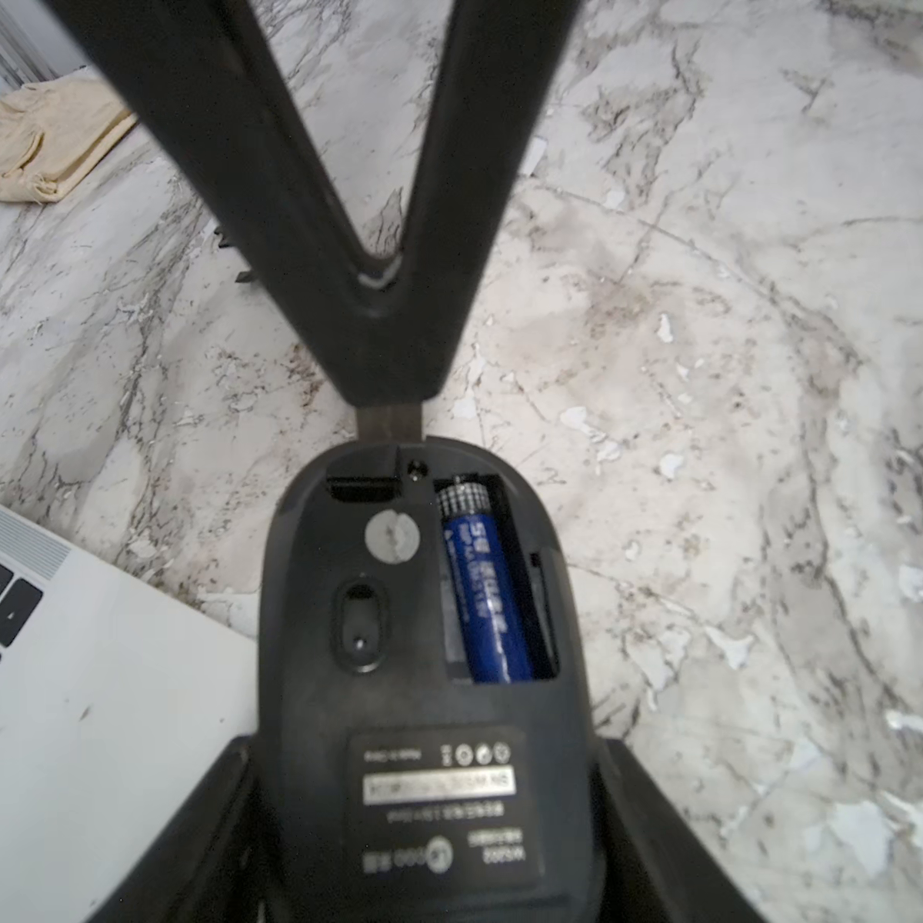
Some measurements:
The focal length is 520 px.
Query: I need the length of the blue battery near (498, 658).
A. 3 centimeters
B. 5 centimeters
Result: A
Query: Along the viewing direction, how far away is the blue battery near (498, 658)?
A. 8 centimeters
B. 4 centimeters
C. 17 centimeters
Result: A
